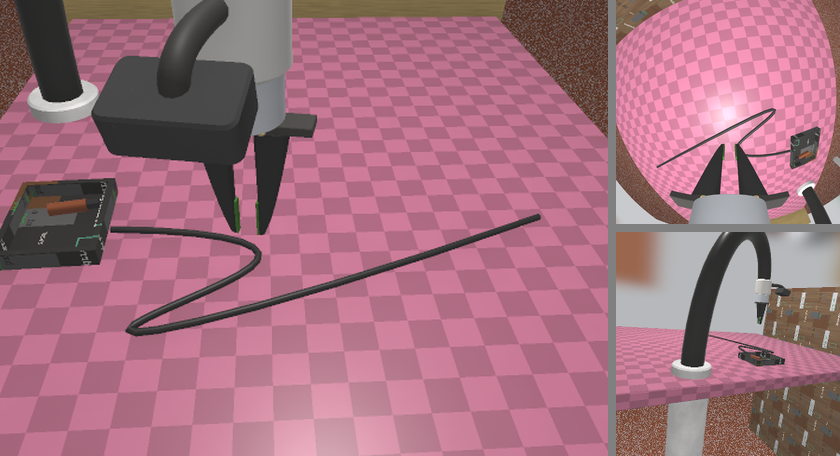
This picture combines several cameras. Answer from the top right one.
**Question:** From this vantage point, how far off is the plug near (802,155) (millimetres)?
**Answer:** It's roughly 254 mm from the lens.

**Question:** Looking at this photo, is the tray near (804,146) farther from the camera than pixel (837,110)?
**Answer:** no

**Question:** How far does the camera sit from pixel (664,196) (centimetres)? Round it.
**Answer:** Its depth is about 37 cm.

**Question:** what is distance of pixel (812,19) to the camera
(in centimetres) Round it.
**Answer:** Maybe 16 cm.

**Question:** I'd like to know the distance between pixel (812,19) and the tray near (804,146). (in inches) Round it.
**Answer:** They're about 15 in apart.

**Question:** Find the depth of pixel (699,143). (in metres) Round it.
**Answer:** About 0.26 m.

